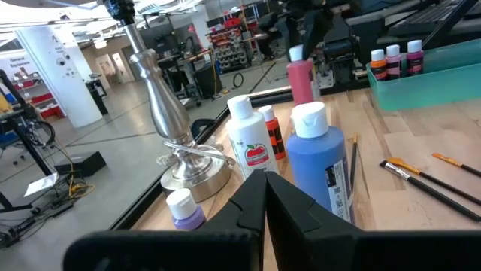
If the smaller bottle at x=188, y=213 and the white cap at x=310, y=117 swapped places, which one would move rightward in the picture, the smaller bottle at x=188, y=213 or the white cap at x=310, y=117?
A. the smaller bottle
B. the white cap
=> A. the smaller bottle
If the smaller bottle at x=188, y=213 gets picked up only if it is not farther from the camera than the blue bottle at x=316, y=147, does the smaller bottle at x=188, y=213 get picked up?
A. no
B. yes
=> A. no
If the pink bottle at x=303, y=83 were picked up and set down right beside the blue bottle at x=316, y=147, would it have moved mostly toward the camera or away from the camera?
A. away from the camera
B. toward the camera
=> B. toward the camera
Swiping the blue bottle at x=316, y=147 toward the gripper: left or right, from the camera's view?
A. right
B. left
=> B. left
Numbering them 1 and 2 from the left in this photo, which gets number 1, the smaller bottle at x=188, y=213 or the blue bottle at x=316, y=147?
A. the smaller bottle
B. the blue bottle
=> A. the smaller bottle
Would a stick that only spans the distance from the camera to the white cap at x=310, y=117 be long enough to touch the smaller bottle at x=188, y=213 from the camera?
A. no
B. yes
=> A. no
